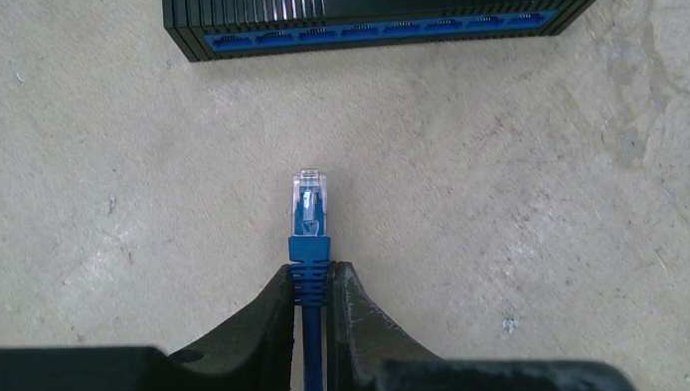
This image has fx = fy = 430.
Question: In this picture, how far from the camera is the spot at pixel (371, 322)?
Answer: 9.1 cm

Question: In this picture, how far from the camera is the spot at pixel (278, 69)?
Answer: 16.0 cm

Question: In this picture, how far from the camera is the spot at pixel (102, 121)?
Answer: 15.6 cm

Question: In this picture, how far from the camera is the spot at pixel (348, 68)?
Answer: 16.1 cm

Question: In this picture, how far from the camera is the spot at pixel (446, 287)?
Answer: 15.7 cm

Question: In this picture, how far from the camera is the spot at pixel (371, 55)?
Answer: 16.1 cm

